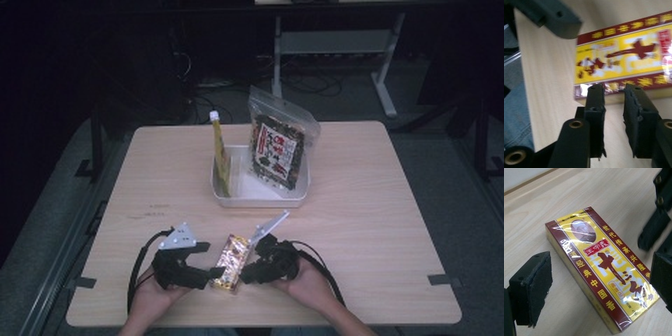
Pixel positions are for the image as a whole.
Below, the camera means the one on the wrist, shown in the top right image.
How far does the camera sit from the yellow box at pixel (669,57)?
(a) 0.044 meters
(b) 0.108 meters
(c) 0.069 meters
b
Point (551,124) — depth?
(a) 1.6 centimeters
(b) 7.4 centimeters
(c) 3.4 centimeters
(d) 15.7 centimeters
d
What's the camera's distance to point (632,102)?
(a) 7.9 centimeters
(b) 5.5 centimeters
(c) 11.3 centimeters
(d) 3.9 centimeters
a
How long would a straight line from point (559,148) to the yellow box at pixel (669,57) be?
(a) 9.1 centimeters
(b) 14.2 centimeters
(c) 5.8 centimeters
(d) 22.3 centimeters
a
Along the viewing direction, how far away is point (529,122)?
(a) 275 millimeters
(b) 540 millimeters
a
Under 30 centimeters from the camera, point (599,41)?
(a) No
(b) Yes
b
